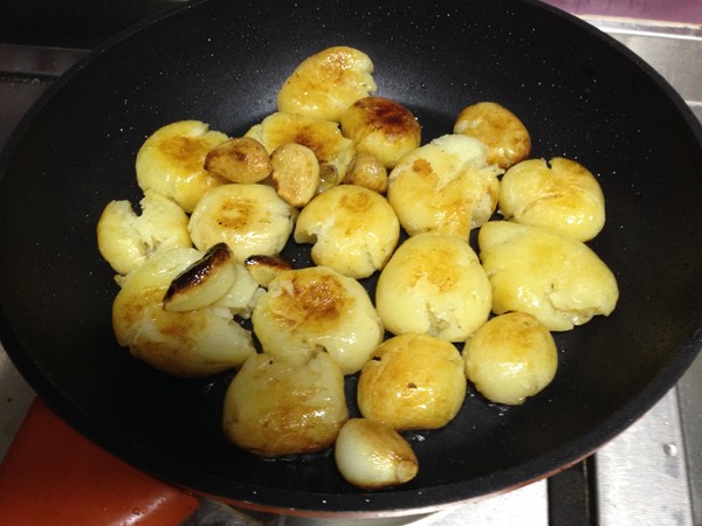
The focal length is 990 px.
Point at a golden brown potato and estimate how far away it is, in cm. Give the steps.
Position in the image: (176, 329)
Opposite edges: (123, 282), (233, 367)
Size in the image = sqrt((233 - 123)^2 + (367 - 282)^2) = 139 px
True size ≈ 5.3 cm
Distance from the camera = focal length * true size / size in the image = 990 * 5.3 / 139 = 37.7 cm
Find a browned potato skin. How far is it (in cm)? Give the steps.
Position in the image: (284, 406)
Opposite edges: (224, 416), (344, 396)
Size in the image = sqrt((344 - 224)^2 + (416 - 396)^2) = 122 px
True size ≈ 4.4 cm
Distance from the camera = focal length * true size / size in the image = 990 * 4.4 / 122 = 35.7 cm
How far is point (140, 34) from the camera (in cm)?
43.3
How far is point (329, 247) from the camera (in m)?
0.40
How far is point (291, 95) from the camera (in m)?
0.45
